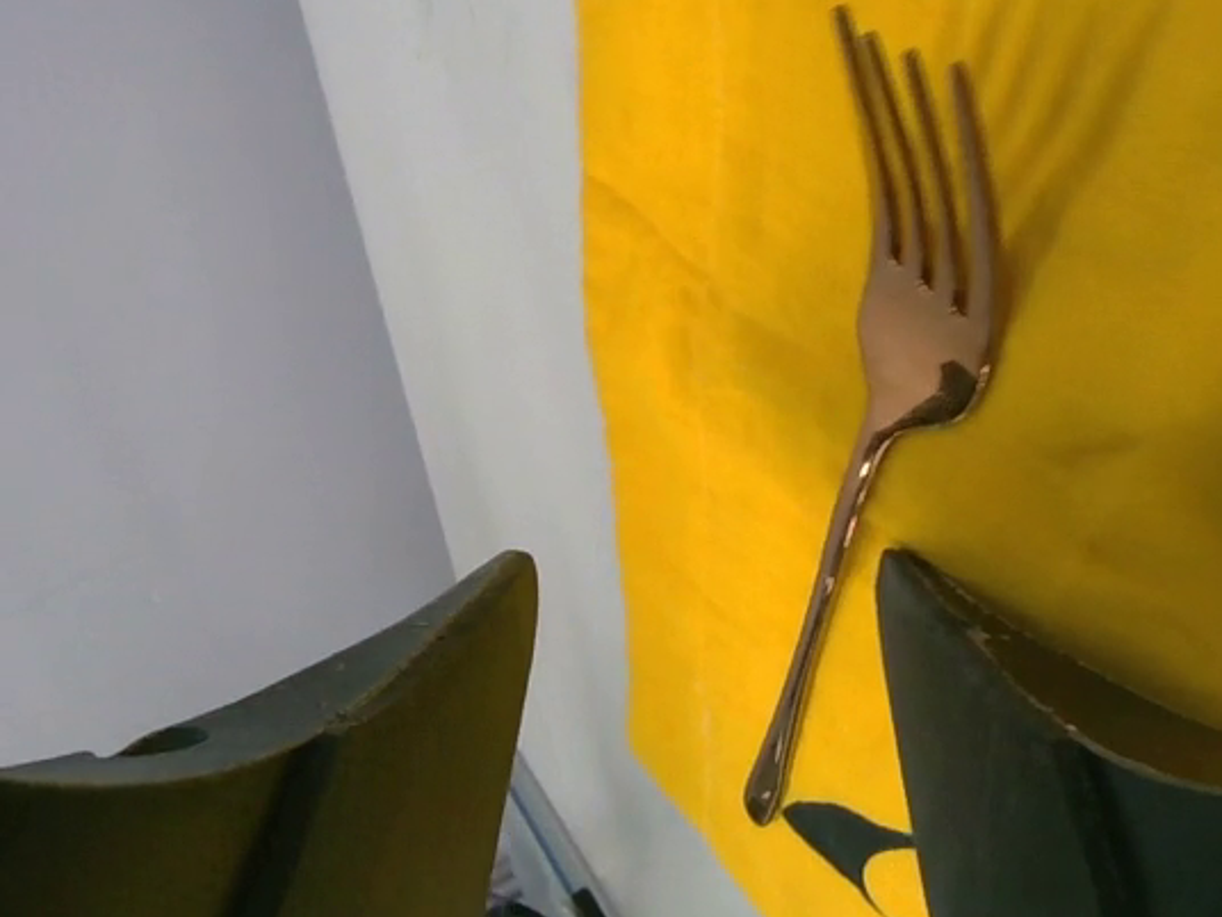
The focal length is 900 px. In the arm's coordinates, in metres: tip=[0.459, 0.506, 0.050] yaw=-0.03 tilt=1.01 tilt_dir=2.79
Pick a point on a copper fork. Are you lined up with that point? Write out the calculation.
Copper fork: at (924, 322)
Going straight down, the gripper lands at: (805, 516)
Gap right in the image ≈ 0.023 m
Gap up in the image ≈ 0.048 m
Image right, in the arm's axes = (cos(yaw), sin(yaw)) = (cos(-0.03), sin(-0.03)) = (1.000, -0.030)
Image up, in the arm's axes = (-sin(yaw), cos(yaw)) = (0.030, 1.000)
Move = gap right × image right + gap up × image up = 0.023 × (1.000, -0.030) + 0.048 × (0.030, 1.000) = (0.024, 0.047) m
New position = tip + move = (0.459, 0.506) + (0.024, 0.047) = (0.483, 0.553) m
Length of the move = √(0.024² + 0.047²) = 0.053 m
Lined up (within 0.02 m)? 0.053 ≥ 0.02, so no
